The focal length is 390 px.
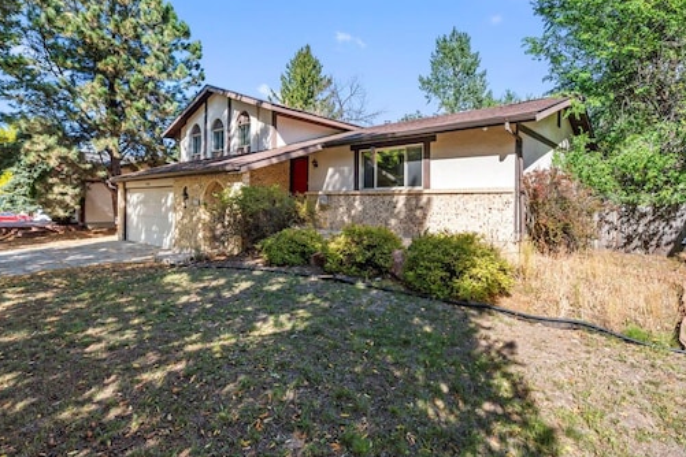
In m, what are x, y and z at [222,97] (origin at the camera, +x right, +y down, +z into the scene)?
(-4.94, -5.46, 16.38)

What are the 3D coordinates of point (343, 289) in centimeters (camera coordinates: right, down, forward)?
(3, 104, 695)

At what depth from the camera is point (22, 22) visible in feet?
58.6

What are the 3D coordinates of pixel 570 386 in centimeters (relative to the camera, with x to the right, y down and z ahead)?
(229, 158, 388)

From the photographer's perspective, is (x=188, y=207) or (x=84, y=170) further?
(x=84, y=170)

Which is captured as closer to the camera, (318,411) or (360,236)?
(318,411)

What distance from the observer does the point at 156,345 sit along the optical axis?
4829 millimetres

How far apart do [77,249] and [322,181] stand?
349 inches

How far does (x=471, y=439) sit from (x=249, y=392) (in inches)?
76.9

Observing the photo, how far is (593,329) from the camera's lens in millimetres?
5230

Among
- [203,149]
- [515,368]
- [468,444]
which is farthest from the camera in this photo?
[203,149]

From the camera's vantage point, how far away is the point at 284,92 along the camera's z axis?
30.9 meters

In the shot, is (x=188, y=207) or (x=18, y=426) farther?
(x=188, y=207)

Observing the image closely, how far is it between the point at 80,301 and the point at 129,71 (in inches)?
631

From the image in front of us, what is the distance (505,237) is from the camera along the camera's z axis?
9.73m

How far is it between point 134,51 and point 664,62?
21.7 meters

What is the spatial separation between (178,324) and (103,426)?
7.05ft

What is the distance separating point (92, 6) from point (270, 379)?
21208 millimetres

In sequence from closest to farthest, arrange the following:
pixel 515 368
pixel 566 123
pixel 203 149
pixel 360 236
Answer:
pixel 515 368 < pixel 360 236 < pixel 566 123 < pixel 203 149

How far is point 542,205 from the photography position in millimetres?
9395

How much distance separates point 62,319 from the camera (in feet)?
19.5

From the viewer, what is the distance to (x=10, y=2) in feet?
32.2

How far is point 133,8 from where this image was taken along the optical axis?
1889cm
